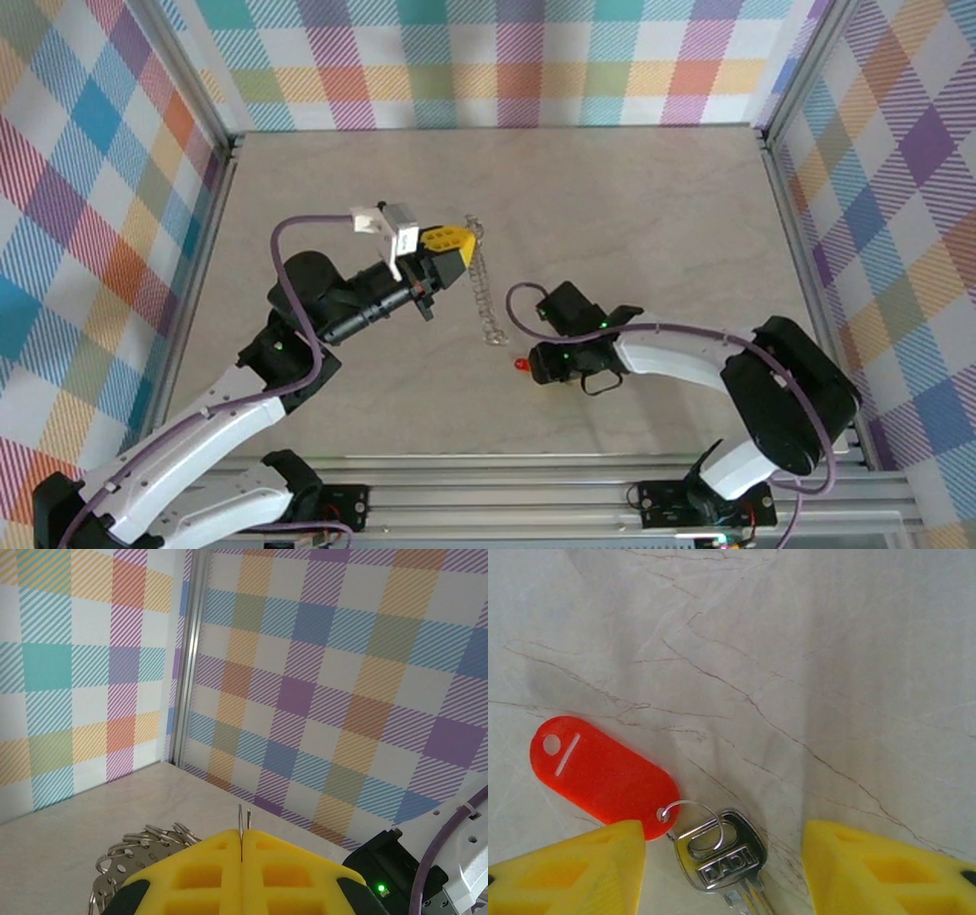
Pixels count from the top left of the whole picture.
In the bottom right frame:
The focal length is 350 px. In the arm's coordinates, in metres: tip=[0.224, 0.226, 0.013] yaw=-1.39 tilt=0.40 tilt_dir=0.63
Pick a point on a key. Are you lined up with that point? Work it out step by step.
Key: pixel (721, 854)
Going straight down, the gripper lands at: (725, 831)
Offset right in the picture ≈ -0.001 m
Offset up in the picture ≈ -0.006 m
Picture right, in the arm's axes = (cos(yaw), sin(yaw)) = (cos(-1.39), sin(-1.39)) = (0.180, -0.984)
Picture up, in the arm's axes = (-sin(yaw), cos(yaw)) = (0.984, 0.180)
Move = offset right × picture right + offset up × picture up = -0.001 × (0.180, -0.984) + (-0.006) × (0.984, 0.180) = (-0.006, 0.000) m
Target = tip + move = (0.224, 0.226) + (-0.006, 0.000) = (0.218, 0.226) m
Length of the move = √((-0.006)² + 0.000²) = 0.006 m
Lined up (within 0.02 m)? 0.006 < 0.02, so yes
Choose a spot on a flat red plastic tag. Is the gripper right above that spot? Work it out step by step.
Flat red plastic tag: pixel (599, 775)
Going straight down, the gripper lands at: (725, 831)
Offset right in the picture ≈ -0.036 m
Offset up in the picture ≈ 0.016 m
Picture right, in the arm's axes = (cos(yaw), sin(yaw)) = (cos(-1.39), sin(-1.39)) = (0.180, -0.984)
Picture up, in the arm's axes = (-sin(yaw), cos(yaw)) = (0.984, 0.180)
Move = offset right × picture right + offset up × picture up = -0.036 × (0.180, -0.984) + 0.016 × (0.984, 0.180) = (0.009, 0.038) m
Target = tip + move = (0.224, 0.226) + (0.009, 0.038) = (0.233, 0.264) m
Length of the move = √(0.009² + 0.038²) = 0.039 m
Lined up (within 0.02 m)? 0.039 ≥ 0.02, so no
